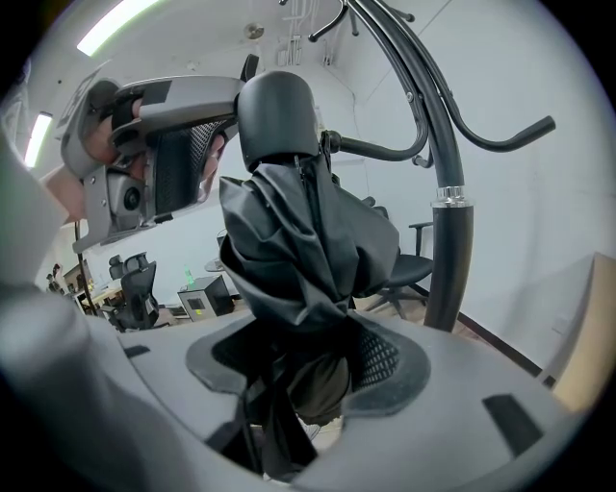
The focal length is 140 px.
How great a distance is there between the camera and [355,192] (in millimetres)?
1606

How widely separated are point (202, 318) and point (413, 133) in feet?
8.88

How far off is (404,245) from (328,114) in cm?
171.3

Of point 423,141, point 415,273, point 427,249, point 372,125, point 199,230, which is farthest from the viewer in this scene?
point 199,230

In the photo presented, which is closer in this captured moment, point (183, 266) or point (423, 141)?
point (423, 141)

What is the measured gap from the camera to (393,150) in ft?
0.40

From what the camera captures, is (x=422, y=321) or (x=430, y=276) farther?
(x=430, y=276)

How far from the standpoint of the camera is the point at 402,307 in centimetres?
112.2

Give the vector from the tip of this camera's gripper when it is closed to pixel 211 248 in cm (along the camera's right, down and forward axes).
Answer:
(-120.6, 3.6, 152.3)

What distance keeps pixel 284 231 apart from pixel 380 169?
1673 millimetres

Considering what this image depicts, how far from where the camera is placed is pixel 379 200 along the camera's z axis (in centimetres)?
148.6

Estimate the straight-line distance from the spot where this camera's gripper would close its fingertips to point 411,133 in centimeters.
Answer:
146.9

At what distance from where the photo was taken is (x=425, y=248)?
1068mm

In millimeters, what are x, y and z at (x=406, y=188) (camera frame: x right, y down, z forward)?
(881, -470, 1114)

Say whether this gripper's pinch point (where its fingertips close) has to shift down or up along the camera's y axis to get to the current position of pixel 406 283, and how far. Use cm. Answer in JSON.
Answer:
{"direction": "down", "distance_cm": 24.4}

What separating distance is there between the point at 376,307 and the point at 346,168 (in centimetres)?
150.4

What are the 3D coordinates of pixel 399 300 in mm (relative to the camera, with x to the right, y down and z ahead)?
(884, 569, 1209)

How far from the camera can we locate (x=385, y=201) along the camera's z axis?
4.639 feet

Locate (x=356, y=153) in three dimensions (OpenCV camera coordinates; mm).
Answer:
(47, -86, 125)

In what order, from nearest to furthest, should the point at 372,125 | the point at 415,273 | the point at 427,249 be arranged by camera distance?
the point at 415,273, the point at 427,249, the point at 372,125

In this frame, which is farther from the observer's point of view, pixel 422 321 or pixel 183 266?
pixel 183 266

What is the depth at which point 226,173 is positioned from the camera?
4.687ft

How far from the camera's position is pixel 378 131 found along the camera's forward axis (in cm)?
120.9

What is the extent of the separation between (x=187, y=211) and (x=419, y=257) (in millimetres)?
2575

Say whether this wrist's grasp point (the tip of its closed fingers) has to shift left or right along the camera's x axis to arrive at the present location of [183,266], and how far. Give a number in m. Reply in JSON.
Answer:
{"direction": "left", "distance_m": 1.705}

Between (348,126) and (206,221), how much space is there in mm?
2083

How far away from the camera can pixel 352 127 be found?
144.9 cm
